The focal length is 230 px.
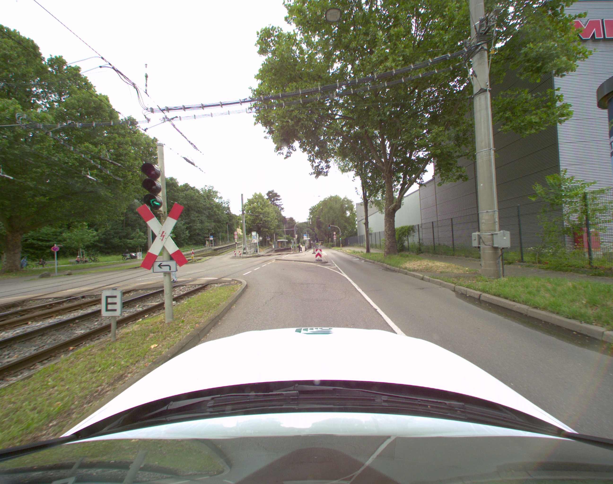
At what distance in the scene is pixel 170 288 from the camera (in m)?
9.49

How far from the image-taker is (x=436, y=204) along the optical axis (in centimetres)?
2236

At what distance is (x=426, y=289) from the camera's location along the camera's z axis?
25.0ft

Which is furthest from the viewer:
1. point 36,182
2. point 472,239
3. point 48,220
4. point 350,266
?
point 48,220

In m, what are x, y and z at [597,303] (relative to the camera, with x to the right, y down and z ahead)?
(5.46, 1.17, 4.36)

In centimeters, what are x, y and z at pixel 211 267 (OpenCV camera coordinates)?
(-841, 223, 1949)

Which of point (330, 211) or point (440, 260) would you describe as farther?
point (330, 211)

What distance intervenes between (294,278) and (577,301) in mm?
8386

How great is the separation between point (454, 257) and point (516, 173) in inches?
229

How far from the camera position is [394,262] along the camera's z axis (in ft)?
45.8

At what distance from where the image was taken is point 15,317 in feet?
22.4

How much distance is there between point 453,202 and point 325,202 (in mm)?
54161

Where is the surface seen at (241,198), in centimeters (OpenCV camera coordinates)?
(-1280, -768, 4227)

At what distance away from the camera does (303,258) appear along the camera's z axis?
2356 centimetres

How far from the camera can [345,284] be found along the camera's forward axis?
339 inches

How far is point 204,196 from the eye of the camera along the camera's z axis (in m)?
78.3

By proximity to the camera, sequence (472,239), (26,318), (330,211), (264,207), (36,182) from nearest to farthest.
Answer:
1. (26,318)
2. (472,239)
3. (36,182)
4. (264,207)
5. (330,211)

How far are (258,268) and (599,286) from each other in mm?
14256

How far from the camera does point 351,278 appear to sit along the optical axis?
33.7 feet

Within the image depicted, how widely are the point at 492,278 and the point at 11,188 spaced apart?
34.6 m

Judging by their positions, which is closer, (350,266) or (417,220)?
(350,266)

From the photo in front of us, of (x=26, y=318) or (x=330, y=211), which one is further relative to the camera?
(x=330, y=211)

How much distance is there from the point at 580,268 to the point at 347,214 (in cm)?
6294
